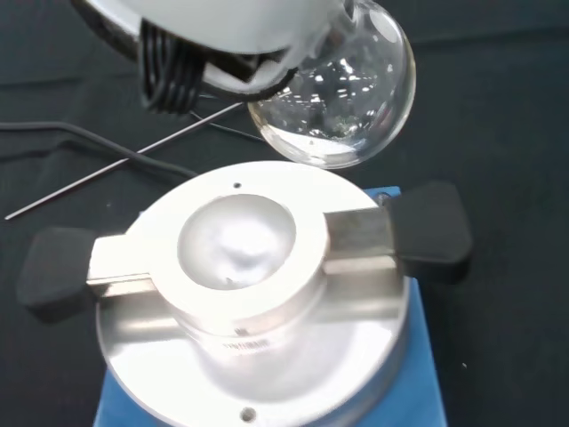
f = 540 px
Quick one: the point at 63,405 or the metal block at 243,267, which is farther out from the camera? the point at 63,405
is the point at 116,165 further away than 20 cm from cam yep
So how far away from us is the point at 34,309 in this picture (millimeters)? ~232 mm
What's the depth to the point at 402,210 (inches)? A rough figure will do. ~9 in
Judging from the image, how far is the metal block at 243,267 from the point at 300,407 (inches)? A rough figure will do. ~3 in
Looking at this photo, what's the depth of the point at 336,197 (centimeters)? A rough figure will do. ~27 cm
